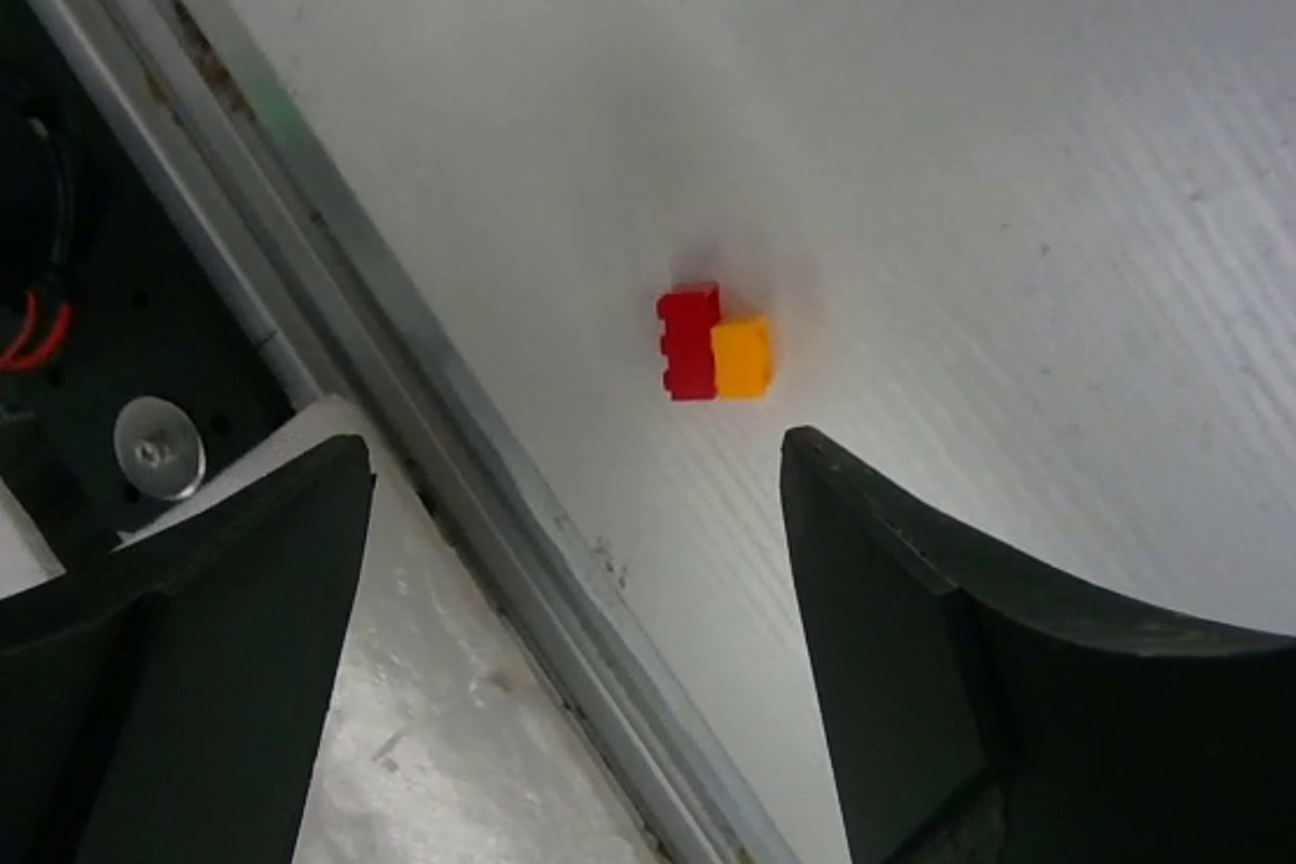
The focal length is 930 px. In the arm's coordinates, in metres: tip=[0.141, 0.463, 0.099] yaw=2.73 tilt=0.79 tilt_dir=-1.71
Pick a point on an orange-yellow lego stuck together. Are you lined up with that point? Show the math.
Orange-yellow lego stuck together: at (725, 344)
Where the gripper would land if it went straight down: (666, 378)
Offset right in the picture: about 0.016 m
Offset up in the picture: about 0.010 m
Picture right, in the arm's axes = (cos(yaw), sin(yaw)) = (cos(2.73), sin(2.73)) = (-0.916, 0.400)
Picture up, in the arm's axes = (-sin(yaw), cos(yaw)) = (-0.400, -0.916)
Move = offset right * picture right + offset up * picture up = 0.016 * (-0.916, 0.400) + 0.010 * (-0.400, -0.916) = (-0.019, -0.003) m
New position = tip + move = (0.141, 0.463) + (-0.019, -0.003) = (0.122, 0.460) m
Length of the move = sqrt((-0.019)^2 + (-0.003)^2) = 0.019 m
Lined up (within 0.02 m)? 0.019 < 0.02, so yes
